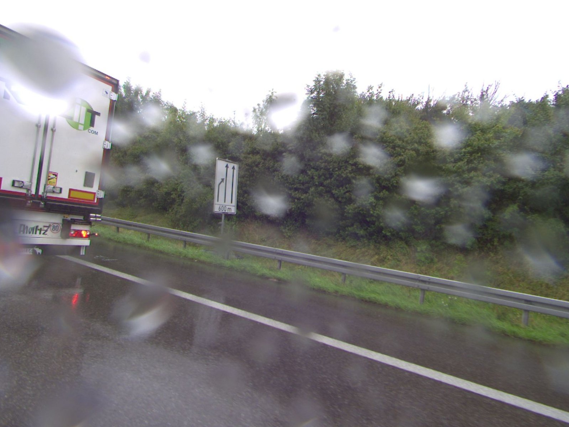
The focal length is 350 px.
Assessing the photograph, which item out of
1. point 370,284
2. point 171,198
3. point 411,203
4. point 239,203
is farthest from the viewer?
point 171,198

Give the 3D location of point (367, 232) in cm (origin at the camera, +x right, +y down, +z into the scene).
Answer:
(308, 68, 1306)

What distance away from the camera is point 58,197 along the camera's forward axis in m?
6.87

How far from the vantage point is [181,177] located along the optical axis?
17665 millimetres

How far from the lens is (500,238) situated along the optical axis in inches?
450

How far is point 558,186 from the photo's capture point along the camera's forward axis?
9.67 metres

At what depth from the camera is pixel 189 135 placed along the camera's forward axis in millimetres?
19014

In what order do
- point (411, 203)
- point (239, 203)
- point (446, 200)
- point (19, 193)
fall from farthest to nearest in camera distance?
point (239, 203), point (411, 203), point (446, 200), point (19, 193)

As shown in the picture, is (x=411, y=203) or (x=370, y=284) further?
(x=411, y=203)

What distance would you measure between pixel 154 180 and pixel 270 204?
689 centimetres

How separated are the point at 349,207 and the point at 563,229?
6251 mm

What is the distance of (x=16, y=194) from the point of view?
6.23 m

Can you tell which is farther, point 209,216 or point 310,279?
point 209,216

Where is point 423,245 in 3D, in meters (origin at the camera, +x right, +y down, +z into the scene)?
(4.60, 1.03, 11.63)

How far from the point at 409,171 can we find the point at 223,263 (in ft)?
23.1

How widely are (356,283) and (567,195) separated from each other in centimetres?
695

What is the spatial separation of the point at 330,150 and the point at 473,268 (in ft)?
20.8

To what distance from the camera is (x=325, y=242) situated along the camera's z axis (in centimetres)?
1394

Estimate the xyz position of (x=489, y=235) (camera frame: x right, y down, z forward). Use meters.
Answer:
(6.52, 0.68, 11.13)

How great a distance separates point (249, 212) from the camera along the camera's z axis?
643 inches

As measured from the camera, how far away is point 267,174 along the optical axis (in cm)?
1592

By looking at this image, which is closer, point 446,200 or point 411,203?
point 446,200

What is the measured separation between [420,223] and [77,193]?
10.3 meters
